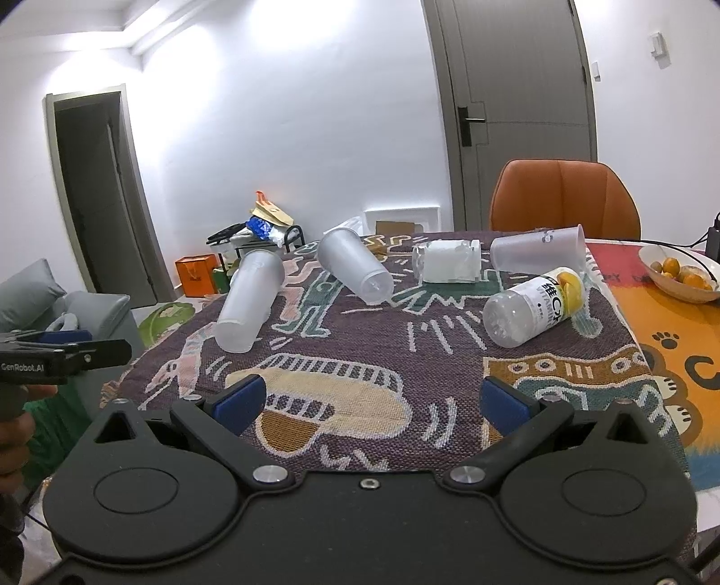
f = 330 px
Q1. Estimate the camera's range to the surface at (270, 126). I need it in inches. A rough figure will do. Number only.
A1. 75

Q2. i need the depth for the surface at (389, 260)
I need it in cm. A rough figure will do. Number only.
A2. 63

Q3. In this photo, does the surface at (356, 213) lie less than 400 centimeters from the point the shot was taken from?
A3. Yes

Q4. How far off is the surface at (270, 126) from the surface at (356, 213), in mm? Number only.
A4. 823

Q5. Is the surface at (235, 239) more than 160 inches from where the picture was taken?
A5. No

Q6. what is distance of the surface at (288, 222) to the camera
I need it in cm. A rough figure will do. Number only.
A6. 202

